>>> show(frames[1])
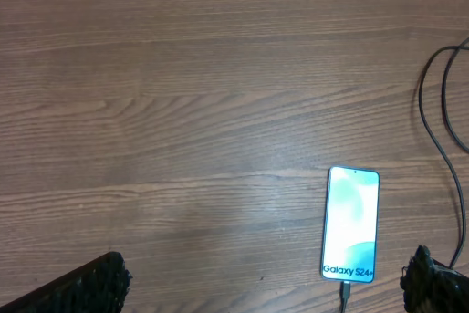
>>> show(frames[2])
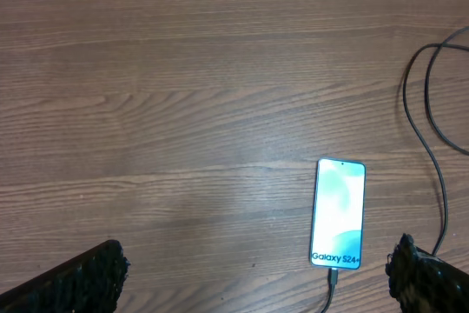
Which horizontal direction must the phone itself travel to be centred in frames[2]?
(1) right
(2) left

2

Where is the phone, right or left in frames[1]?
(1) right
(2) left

1

